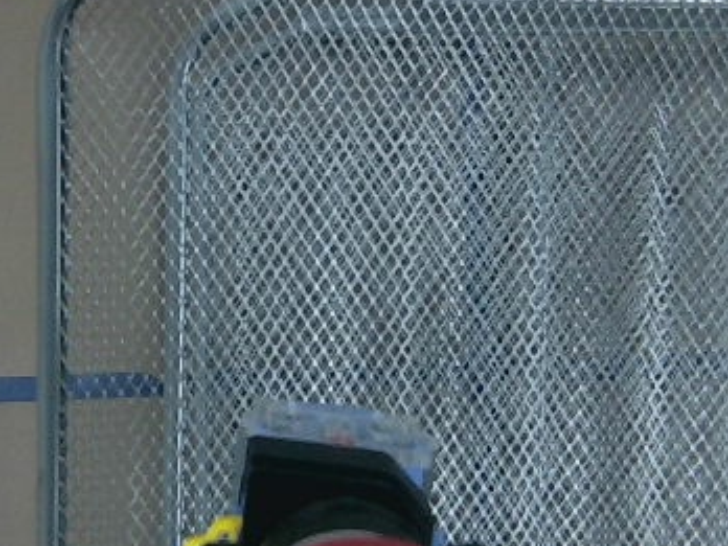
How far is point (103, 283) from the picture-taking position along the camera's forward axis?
0.371 metres

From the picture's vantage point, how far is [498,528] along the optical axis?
1.245ft

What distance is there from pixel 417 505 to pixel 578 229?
0.230 meters

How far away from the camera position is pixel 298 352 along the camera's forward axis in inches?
14.48

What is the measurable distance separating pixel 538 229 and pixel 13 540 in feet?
0.783

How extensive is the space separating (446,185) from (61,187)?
0.183 metres

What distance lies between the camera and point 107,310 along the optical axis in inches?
14.68

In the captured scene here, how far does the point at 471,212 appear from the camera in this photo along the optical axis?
1.213 ft

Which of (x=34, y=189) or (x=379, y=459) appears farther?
(x=34, y=189)

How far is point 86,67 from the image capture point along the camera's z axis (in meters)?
0.362

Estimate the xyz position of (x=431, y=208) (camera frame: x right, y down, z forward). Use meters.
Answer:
(0.025, -0.025, 0.367)

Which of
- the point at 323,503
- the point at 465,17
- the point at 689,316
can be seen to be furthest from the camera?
the point at 689,316

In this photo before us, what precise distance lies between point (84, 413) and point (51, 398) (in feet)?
0.525

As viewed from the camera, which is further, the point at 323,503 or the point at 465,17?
the point at 465,17

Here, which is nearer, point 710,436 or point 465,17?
point 465,17

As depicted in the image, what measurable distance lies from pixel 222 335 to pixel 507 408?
0.112m

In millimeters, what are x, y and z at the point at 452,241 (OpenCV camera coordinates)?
(33, -12, 370)

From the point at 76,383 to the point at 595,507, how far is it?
207 mm

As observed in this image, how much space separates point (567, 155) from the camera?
1.223 ft

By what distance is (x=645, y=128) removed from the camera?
14.82 inches

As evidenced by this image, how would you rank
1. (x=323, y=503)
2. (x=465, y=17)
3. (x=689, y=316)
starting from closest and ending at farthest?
(x=323, y=503) < (x=465, y=17) < (x=689, y=316)

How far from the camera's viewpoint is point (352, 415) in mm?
199

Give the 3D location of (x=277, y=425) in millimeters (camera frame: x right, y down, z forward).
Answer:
(-17, 29, 184)
